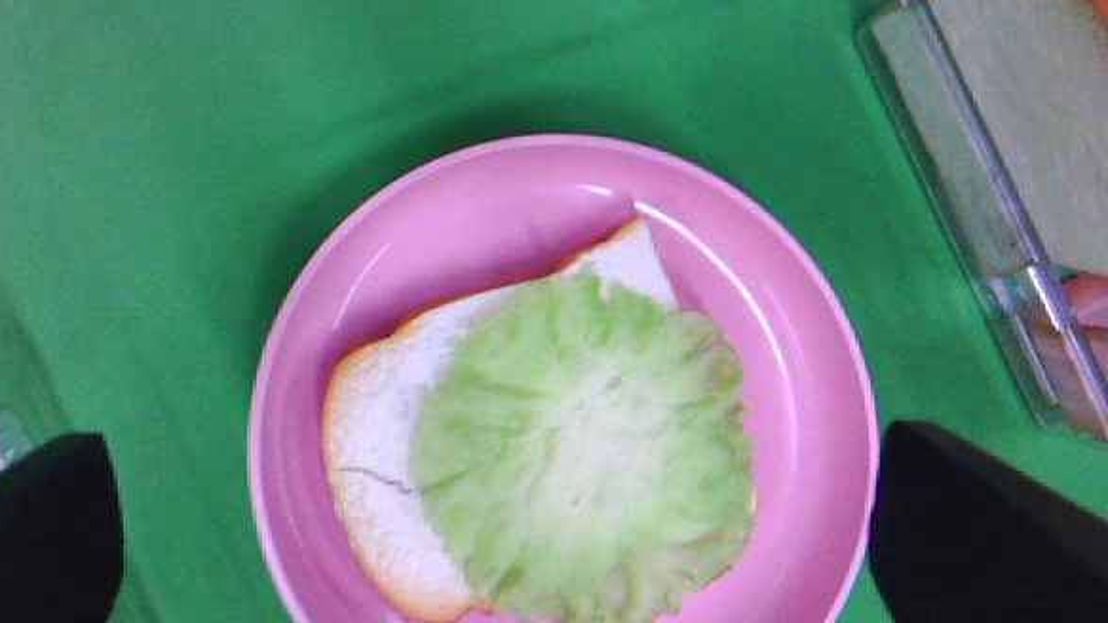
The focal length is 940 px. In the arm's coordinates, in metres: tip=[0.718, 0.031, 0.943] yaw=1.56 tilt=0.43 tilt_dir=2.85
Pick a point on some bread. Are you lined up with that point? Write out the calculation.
Bread: at (379, 384)
Where the gripper would land: (408, 372)
Gap right in the image ≈ -0.009 m
Gap up in the image ≈ -0.004 m
Image right, in the arm's axes = (cos(yaw), sin(yaw)) = (cos(1.56), sin(1.56)) = (0.011, 1.000)
Image up, in the arm's axes = (-sin(yaw), cos(yaw)) = (-1.000, 0.011)
Move = gap right × image right + gap up × image up = -0.009 × (0.011, 1.000) + (-0.004) × (-1.000, 0.011) = (0.004, -0.009) m
Goal = tip + move = (0.718, 0.031) + (0.004, -0.009) = (0.722, 0.022) m
Length of the move = √(0.004² + (-0.009)²) = 0.010 m
Lined up (within 0.02 m)? 0.010 < 0.02, so yes
